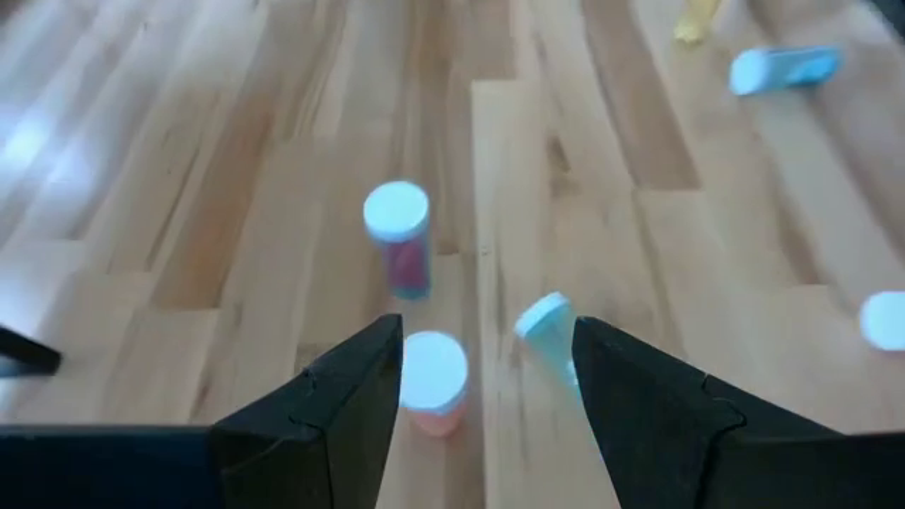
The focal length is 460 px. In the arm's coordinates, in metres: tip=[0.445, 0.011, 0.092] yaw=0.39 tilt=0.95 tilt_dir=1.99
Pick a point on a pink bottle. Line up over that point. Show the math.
Pink bottle: pixel (433, 381)
Where the gripper would land: (491, 439)
Gap right in the picture ≈ -0.020 m
Gap up in the picture ≈ 0.005 m
Picture right, in the arm's axes = (cos(yaw), sin(yaw)) = (cos(0.39), sin(0.39)) = (0.925, 0.380)
Picture up, in the arm's axes = (-sin(yaw), cos(yaw)) = (-0.380, 0.925)
Move = gap right * picture right + gap up * picture up = -0.020 * (0.925, 0.380) + 0.005 * (-0.380, 0.925) = (-0.020, -0.003) m
Target = tip + move = (0.445, 0.011) + (-0.020, -0.003) = (0.425, 0.008) m
Distance to move = sqrt((-0.020)^2 + (-0.003)^2) = 0.02022 m
Lined up already (within 0.02 m)? 0.02022 >= 0.02, so no
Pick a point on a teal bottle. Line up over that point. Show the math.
Teal bottle: pixel (549, 328)
Where the gripper would land: (491, 439)
Gap right in the picture ≈ 0.027 m
Gap up in the picture ≈ 0.043 m
Picture right, in the arm's axes = (cos(yaw), sin(yaw)) = (cos(0.39), sin(0.39)) = (0.925, 0.380)
Picture up, in the arm's axes = (-sin(yaw), cos(yaw)) = (-0.380, 0.925)
Move = gap right * picture right + gap up * picture up = 0.027 * (0.925, 0.380) + 0.043 * (-0.380, 0.925) = (0.009, 0.050) m
Target = tip + move = (0.445, 0.011) + (0.009, 0.050) = (0.454, 0.061) m
Distance to move = sqrt(0.009^2 + 0.050^2) = 0.051 m
Lined up already (within 0.02 m)? 0.051 >= 0.02, so no
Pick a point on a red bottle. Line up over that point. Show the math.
Red bottle: pixel (399, 236)
Where the gripper would land: (491, 439)
Gap right in the picture ≈ -0.035 m
Gap up in the picture ≈ 0.064 m
Picture right, in the arm's axes = (cos(yaw), sin(yaw)) = (cos(0.39), sin(0.39)) = (0.925, 0.380)
Picture up, in the arm's axes = (-sin(yaw), cos(yaw)) = (-0.380, 0.925)
Move = gap right * picture right + gap up * picture up = -0.035 * (0.925, 0.380) + 0.064 * (-0.380, 0.925) = (-0.057, 0.046) m
Target = tip + move = (0.445, 0.011) + (-0.057, 0.046) = (0.388, 0.057) m
Distance to move = sqrt((-0.057)^2 + 0.046^2) = 0.073 m
Lined up already (within 0.02 m)? 0.073 >= 0.02, so no
